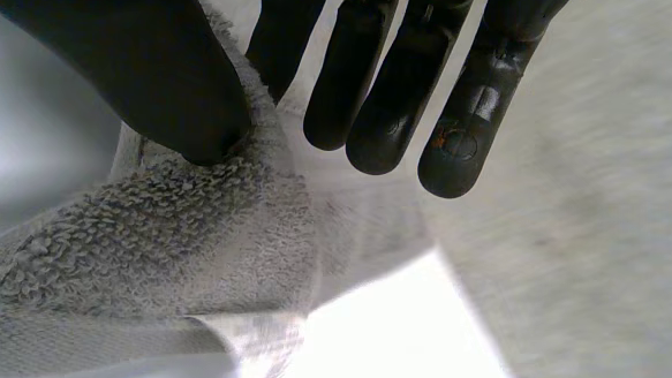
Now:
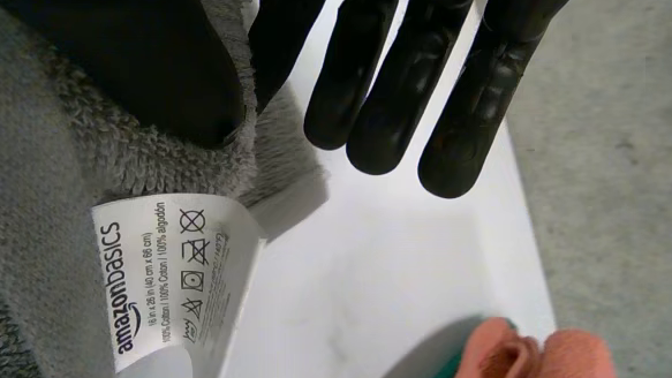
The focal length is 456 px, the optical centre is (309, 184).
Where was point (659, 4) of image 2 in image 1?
[528, 119]
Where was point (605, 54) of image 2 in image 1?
[500, 166]
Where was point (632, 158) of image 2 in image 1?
[555, 252]
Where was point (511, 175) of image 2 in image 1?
[454, 292]
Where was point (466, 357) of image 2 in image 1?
out of view
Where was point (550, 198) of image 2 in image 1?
[497, 305]
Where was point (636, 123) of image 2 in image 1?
[547, 220]
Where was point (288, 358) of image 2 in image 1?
out of view
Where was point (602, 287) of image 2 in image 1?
out of view
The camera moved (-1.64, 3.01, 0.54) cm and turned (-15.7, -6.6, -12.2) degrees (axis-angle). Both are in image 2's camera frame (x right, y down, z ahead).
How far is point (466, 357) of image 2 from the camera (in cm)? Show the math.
Same point in image 1: out of view, so can't triangulate
Depth by eye ≈ 23.6 cm
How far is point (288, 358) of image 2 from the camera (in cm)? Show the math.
Same point in image 1: out of view, so can't triangulate
Depth by eye ≈ 19.4 cm
